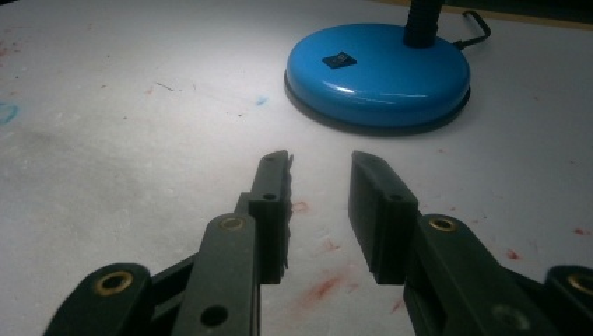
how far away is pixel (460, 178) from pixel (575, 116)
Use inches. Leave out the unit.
5

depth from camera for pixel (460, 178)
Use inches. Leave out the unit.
7

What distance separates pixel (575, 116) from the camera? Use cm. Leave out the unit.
21

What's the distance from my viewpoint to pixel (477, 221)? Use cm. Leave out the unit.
15

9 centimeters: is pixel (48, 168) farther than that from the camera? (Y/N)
Y

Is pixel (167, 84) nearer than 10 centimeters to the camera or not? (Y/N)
N

